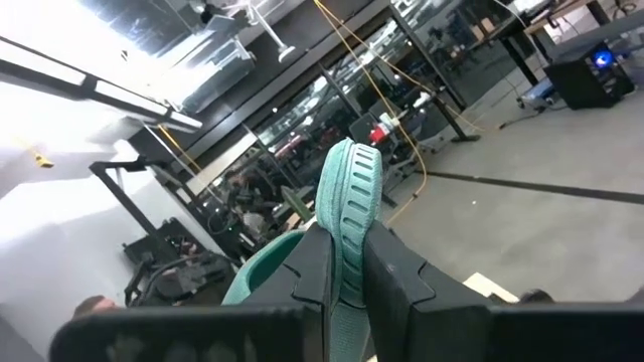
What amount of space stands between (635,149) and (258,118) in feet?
13.82

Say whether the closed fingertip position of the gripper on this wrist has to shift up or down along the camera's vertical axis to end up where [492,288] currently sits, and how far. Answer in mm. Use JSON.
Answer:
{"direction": "down", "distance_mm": 193}

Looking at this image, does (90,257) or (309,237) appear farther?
(90,257)

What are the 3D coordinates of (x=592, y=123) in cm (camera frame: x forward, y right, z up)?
(258.9, 217.6, 44.1)

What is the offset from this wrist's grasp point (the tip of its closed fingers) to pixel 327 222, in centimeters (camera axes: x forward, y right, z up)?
(-1.3, -0.8, 0.6)

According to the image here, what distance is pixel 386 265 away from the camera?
0.07 meters

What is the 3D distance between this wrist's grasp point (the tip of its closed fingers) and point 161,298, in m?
0.44

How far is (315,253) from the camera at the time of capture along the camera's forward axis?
79 millimetres

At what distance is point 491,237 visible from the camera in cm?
226.4

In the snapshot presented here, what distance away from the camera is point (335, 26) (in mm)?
4774

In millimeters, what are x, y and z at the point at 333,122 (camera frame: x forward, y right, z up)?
(4954, 209, 849)

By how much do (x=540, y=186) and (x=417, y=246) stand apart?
1.07 meters

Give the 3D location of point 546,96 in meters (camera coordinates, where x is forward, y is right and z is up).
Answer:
(3.383, 2.368, 0.859)

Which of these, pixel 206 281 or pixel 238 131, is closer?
pixel 206 281

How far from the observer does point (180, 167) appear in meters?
4.84

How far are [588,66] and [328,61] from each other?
3.18 metres

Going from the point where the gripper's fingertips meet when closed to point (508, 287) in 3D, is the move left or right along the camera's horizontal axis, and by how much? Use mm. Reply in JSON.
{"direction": "right", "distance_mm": 1031}

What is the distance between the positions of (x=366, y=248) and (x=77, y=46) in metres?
2.60

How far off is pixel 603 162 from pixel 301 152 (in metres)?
3.60

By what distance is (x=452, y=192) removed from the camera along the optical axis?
3.33 meters

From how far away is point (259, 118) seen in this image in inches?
196.27

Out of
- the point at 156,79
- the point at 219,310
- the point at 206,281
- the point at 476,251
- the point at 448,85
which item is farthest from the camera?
the point at 448,85

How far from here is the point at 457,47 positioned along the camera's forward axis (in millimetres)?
4782

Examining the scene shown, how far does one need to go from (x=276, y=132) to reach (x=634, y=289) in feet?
14.16

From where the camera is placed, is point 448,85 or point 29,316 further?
point 448,85

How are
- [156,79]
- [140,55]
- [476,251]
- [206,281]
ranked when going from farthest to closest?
[156,79] > [140,55] > [476,251] > [206,281]

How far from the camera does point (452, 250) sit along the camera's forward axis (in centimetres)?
246.5
